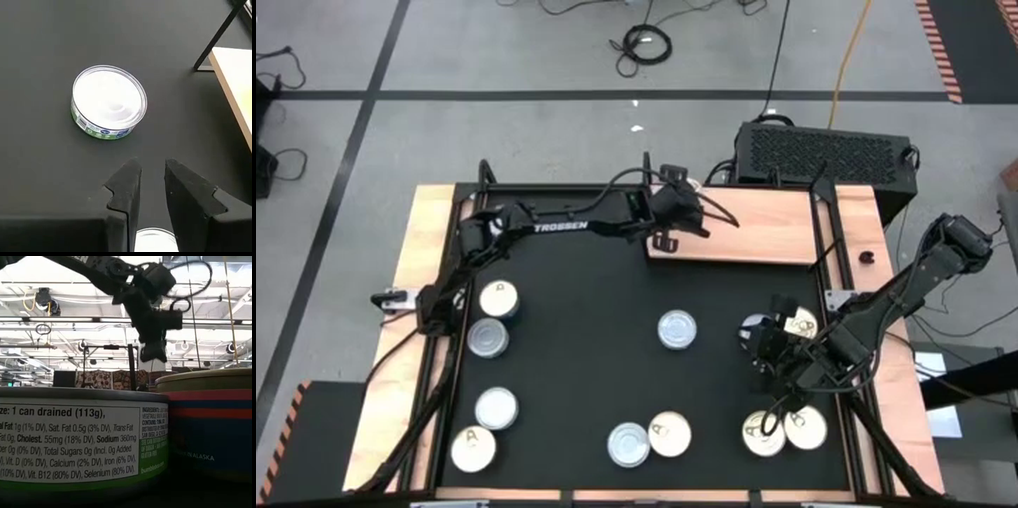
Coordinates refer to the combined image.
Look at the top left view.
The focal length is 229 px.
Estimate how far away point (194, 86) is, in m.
0.357
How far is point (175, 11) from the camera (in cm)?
43.3
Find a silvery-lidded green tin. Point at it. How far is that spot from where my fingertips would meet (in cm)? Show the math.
Where the fingertips would meet: at (156, 165), depth: about 10.9 cm
Silvery-lidded green tin: at (109, 101), depth: about 25.1 cm
Forward = object depth - fingertip depth = 25.1 - 10.9 = 14.2 cm
Right of the fingertips: about -3.8 cm
Down from the fingertips: about -4.6 cm
Distance = sqrt(forward^2 + right^2 + down^2) = sqrt(14.2^2 + (-3.8)^2 + (-4.6)^2) = 15.4 cm
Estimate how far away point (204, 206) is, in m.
0.063
